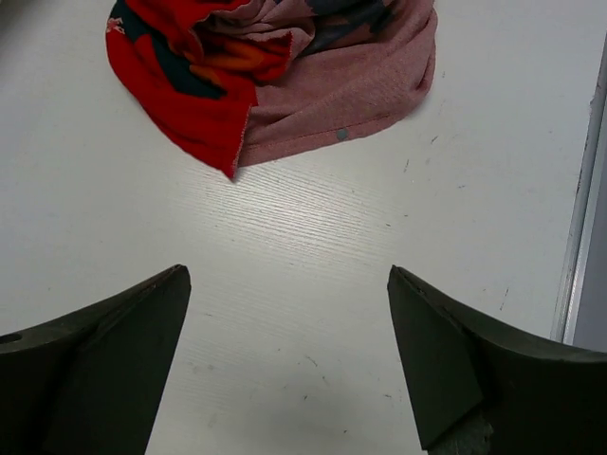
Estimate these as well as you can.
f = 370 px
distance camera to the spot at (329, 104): 0.378 metres.
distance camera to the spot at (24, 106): 0.414 metres.
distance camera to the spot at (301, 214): 0.399 metres.
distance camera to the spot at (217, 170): 0.405 metres.
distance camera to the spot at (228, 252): 0.392 metres.
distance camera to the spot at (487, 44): 0.430 metres.
